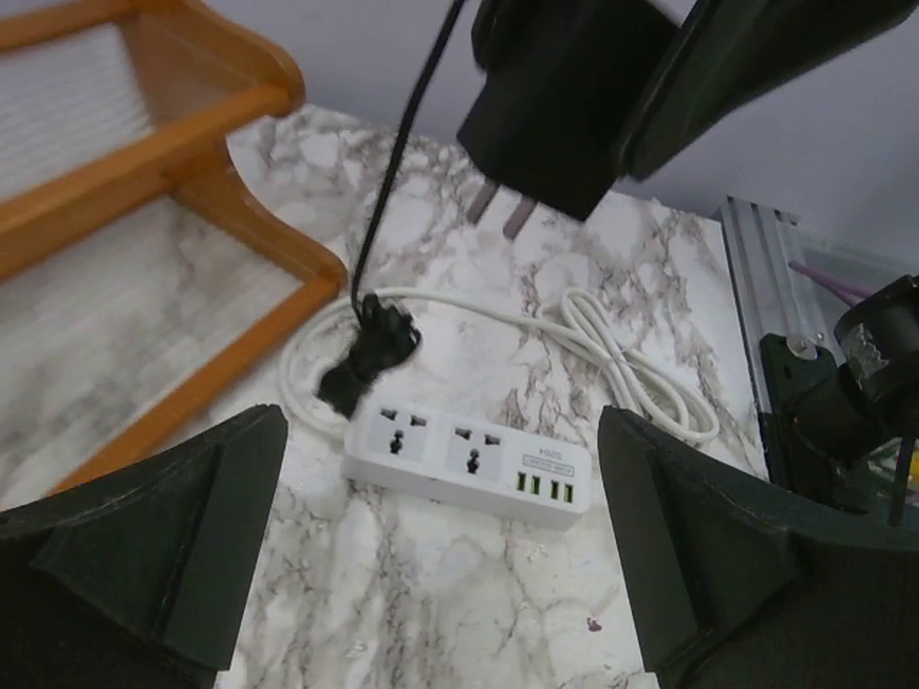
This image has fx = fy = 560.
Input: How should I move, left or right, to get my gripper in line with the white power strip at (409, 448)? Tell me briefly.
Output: Should be left.
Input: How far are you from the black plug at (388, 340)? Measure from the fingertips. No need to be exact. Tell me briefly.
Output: Something like 0.06 m.
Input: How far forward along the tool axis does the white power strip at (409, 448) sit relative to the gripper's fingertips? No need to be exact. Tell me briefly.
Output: Around 0.10 m forward.
